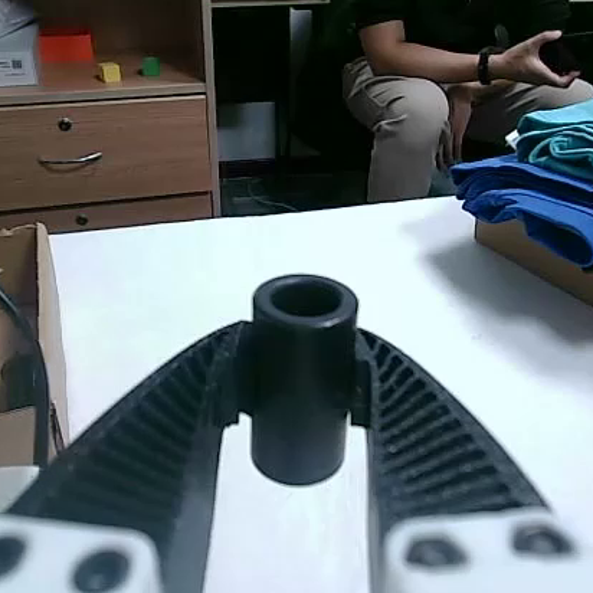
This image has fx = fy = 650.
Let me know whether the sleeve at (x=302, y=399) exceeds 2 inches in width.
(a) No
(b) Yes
(a)
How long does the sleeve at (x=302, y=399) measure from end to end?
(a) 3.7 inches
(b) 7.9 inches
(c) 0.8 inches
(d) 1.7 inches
(d)
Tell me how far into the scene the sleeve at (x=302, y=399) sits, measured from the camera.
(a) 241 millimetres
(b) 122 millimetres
(b)
